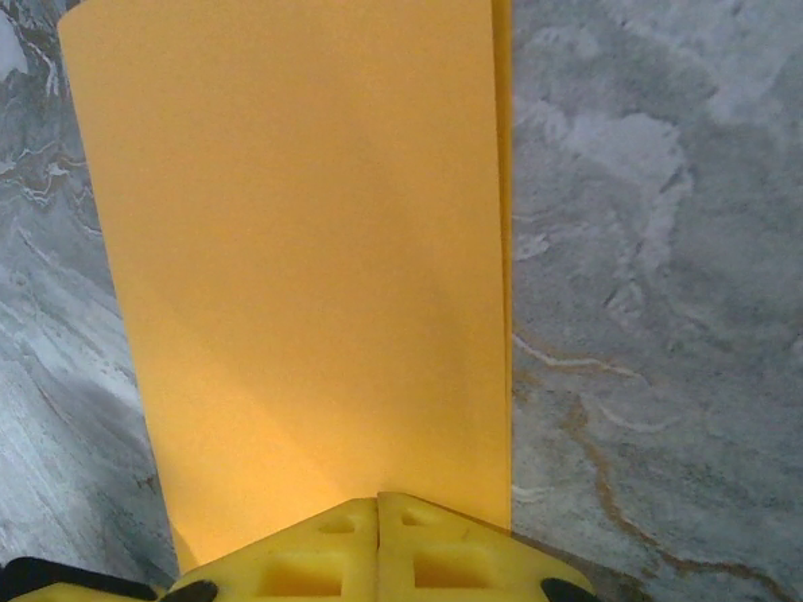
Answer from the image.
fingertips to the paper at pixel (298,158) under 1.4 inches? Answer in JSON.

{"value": false}

